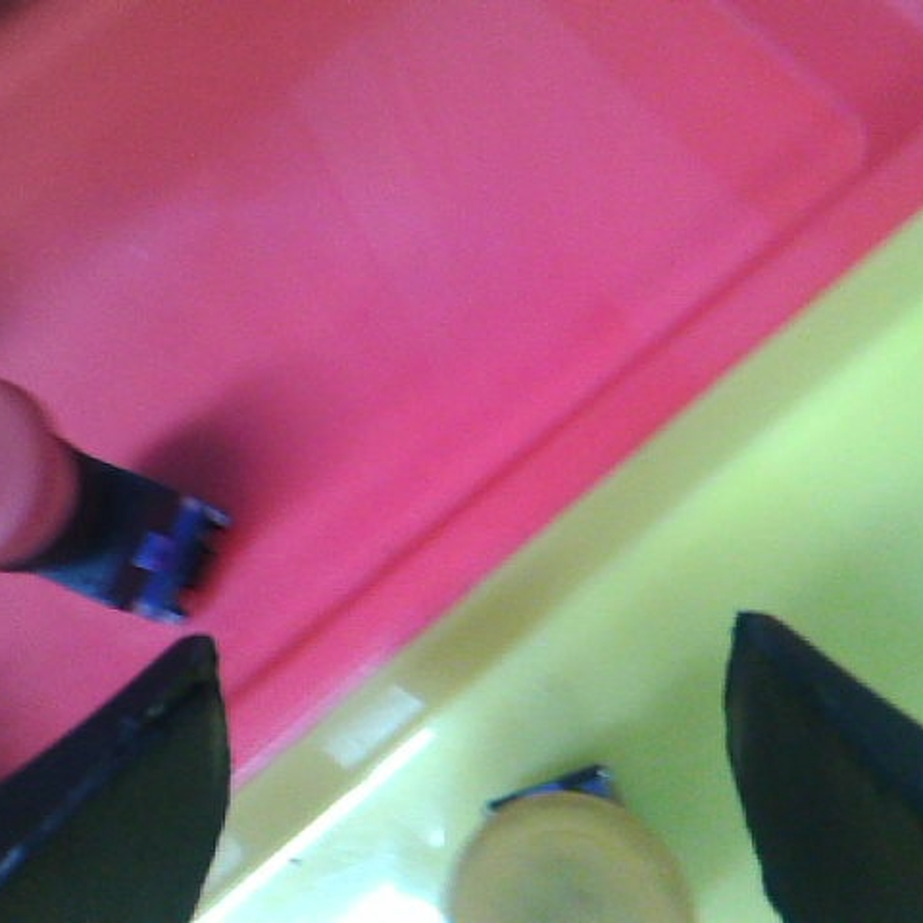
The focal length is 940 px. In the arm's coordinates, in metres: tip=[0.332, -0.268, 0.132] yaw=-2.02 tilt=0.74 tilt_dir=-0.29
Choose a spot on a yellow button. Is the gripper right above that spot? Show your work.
Yellow button: at (568, 868)
Where the gripper would land: (559, 750)
Offset right in the picture ≈ 0.006 m
Offset up in the picture ≈ -0.021 m
Picture right, in the arm's axes = (cos(yaw), sin(yaw)) = (cos(-2.02), sin(-2.02)) = (-0.434, -0.901)
Picture up, in the arm's axes = (-sin(yaw), cos(yaw)) = (0.901, -0.434)
Move = offset right * picture right + offset up * picture up = 0.006 * (-0.434, -0.901) + (-0.021) * (0.901, -0.434) = (-0.022, 0.004) m
Goal = tip + move = (0.332, -0.268) + (-0.022, 0.004) = (0.310, -0.264) m
Distance to move = sqrt((-0.022)^2 + 0.004^2) = 0.022 m
Lined up (within 0.02 m)? 0.022 >= 0.02, so no
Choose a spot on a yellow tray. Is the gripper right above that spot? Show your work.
Yellow tray: at (895, 483)
Where the gripper would land: (559, 750)
Offset right in the picture ≈ 0.082 m
Offset up in the picture ≈ 0.058 m
Picture right, in the arm's axes = (cos(yaw), sin(yaw)) = (cos(-2.02), sin(-2.02)) = (-0.434, -0.901)
Picture up, in the arm's axes = (-sin(yaw), cos(yaw)) = (0.901, -0.434)
Move = offset right * picture right + offset up * picture up = 0.082 * (-0.434, -0.901) + 0.058 * (0.901, -0.434) = (0.017, -0.099) m
Goal = tip + move = (0.332, -0.268) + (0.017, -0.099) = (0.349, -0.367) m
Distance to move = sqrt(0.017^2 + (-0.099)^2) = 0.100 m
Lined up (within 0.02 m)? 0.100 >= 0.02, so no
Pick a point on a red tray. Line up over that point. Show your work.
Red tray: at (491, 231)
Where the gripper would land: (559, 750)
Offset right in the picture ≈ -0.010 m
Offset up in the picture ≈ 0.134 m
Picture right, in the arm's axes = (cos(yaw), sin(yaw)) = (cos(-2.02), sin(-2.02)) = (-0.434, -0.901)
Picture up, in the arm's axes = (-sin(yaw), cos(yaw)) = (0.901, -0.434)
Move = offset right * picture right + offset up * picture up = -0.010 * (-0.434, -0.901) + 0.134 * (0.901, -0.434) = (0.125, -0.049) m
Goal = tip + move = (0.332, -0.268) + (0.125, -0.049) = (0.457, -0.317) m
Distance to move = sqrt(0.125^2 + (-0.049)^2) = 0.134 m
Already lined up (within 0.02 m)? 0.134 >= 0.02, so no
